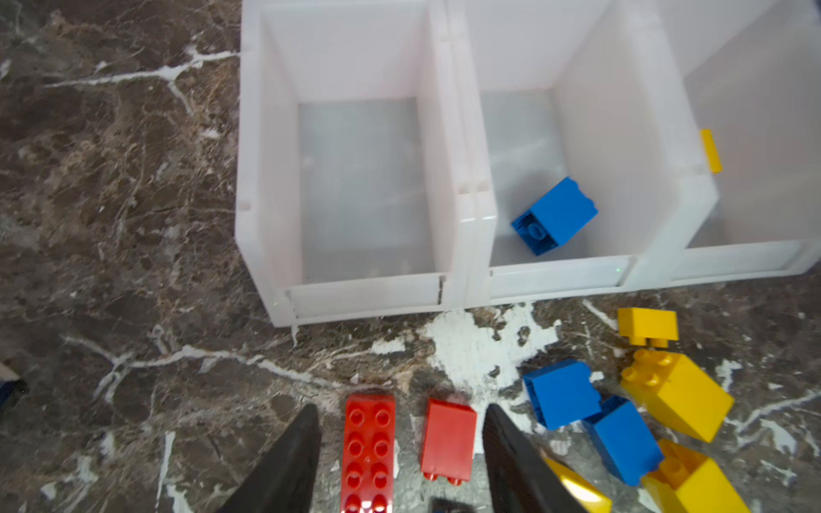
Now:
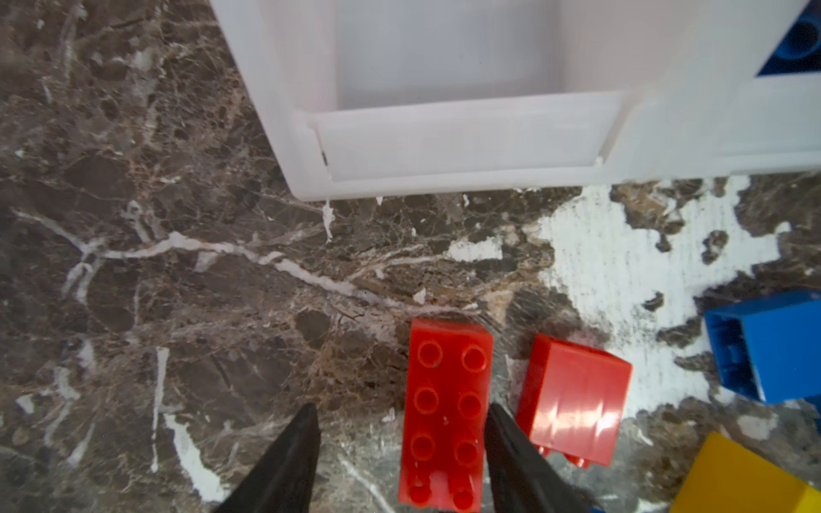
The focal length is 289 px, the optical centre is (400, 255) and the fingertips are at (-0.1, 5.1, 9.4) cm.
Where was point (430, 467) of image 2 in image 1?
[359, 495]
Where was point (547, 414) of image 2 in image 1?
[432, 451]
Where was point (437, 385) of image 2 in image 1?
[361, 438]
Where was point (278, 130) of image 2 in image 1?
[266, 293]
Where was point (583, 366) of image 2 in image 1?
[449, 416]
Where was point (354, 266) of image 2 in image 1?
[311, 361]
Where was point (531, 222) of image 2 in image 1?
[421, 326]
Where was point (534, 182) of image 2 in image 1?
[413, 311]
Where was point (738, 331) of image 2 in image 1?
[533, 387]
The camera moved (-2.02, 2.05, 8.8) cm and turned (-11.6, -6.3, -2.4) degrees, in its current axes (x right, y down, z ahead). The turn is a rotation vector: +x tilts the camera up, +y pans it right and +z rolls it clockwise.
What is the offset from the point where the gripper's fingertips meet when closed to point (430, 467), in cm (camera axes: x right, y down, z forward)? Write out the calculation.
Match in image 1: (359, 495)
Lens distortion: small, but non-square pixels can throw off triangulation
Estimated depth ≈ 11.0 cm
Right of the camera ≈ 1.2 cm
Down from the camera ≈ 7.6 cm
From the fingertips = (right, down, depth) − fingertips = (1.2, 7.6, 11.0) − (-0.1, 5.1, 9.4) = (1.3, 2.5, 1.6) cm
Would closing now pinch that exact spot? no
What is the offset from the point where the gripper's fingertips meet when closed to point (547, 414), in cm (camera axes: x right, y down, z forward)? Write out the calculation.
Match in image 1: (432, 451)
Lens distortion: small
Corrected for the turn = (432, 451) rotated by (11.6, 6.3, 2.4) degrees = (453, 379)
Parallax in x = 453 − 547 = -94 px
Pixels from centre = 453 − 400 = 53 px
Depth = (focal length × move right − pixels from centre × move ahead) ÷ parallax = (289 × (-2.02) − 53 × 8.8) ÷ (-94) = (-583.78 − 466.4) ÷ (-94) = -1050.18 ÷ (-94) = 11.2 cm
Right of the camera ≈ 5.7 cm
Down from the camera ≈ 5.8 cm
From the fingertips = (right, down, depth) − fingertips = (5.7, 5.8, 11.2) − (-0.1, 5.1, 9.4) = (5.8, 0.7, 1.8) cm
Would closing now pinch that exact spot? no
